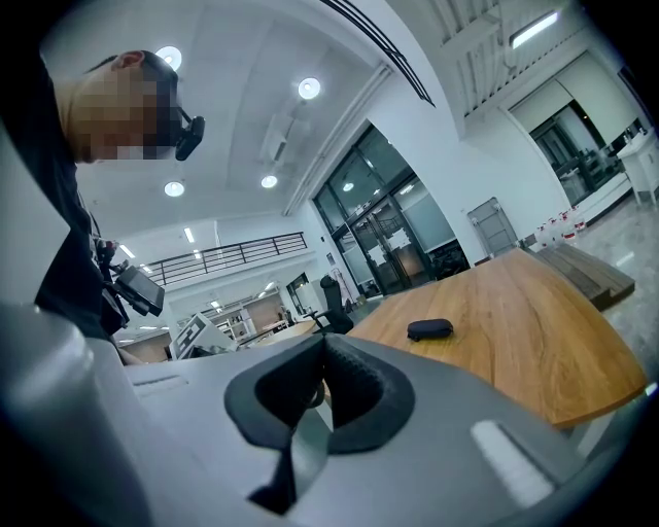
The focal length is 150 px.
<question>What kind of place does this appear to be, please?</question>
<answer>A large indoor office or workshop</answer>
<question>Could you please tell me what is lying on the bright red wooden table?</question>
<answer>The table is actually a light brown wood colour, and a small dark rounded object is lying on it.</answer>
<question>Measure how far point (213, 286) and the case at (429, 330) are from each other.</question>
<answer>4.9 metres</answer>
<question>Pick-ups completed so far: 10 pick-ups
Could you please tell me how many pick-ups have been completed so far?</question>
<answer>So far, 10 pick-ups have been completed.</answer>
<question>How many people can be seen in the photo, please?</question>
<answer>There is one person visible.</answer>
